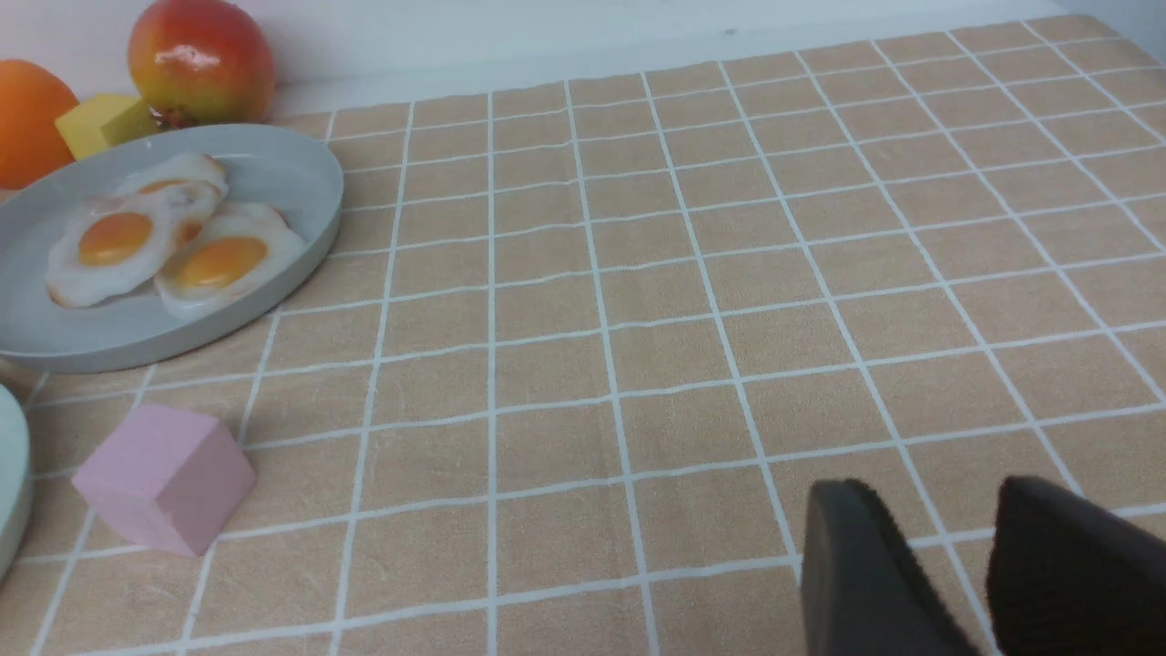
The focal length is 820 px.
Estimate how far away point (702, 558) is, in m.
0.264
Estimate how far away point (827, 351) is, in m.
0.325
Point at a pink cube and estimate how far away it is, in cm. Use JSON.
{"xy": [163, 478], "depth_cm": 26.3}
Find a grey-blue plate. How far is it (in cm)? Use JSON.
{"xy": [281, 172], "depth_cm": 45.1}
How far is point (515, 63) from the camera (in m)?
0.543
